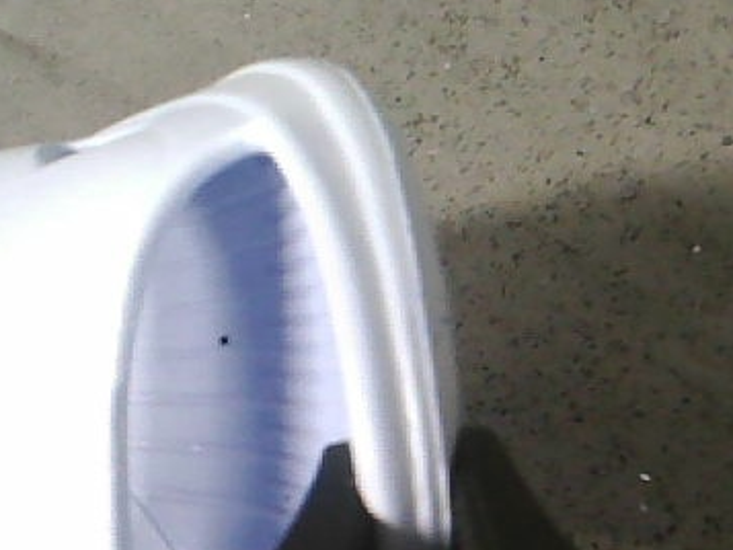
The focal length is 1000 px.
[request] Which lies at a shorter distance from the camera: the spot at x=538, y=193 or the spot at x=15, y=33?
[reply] spot at x=538, y=193
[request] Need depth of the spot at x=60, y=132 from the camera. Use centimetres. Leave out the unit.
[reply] 58.4
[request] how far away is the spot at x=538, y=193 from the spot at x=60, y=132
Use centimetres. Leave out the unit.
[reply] 35.8
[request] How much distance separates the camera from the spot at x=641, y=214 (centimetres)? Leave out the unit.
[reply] 28.5
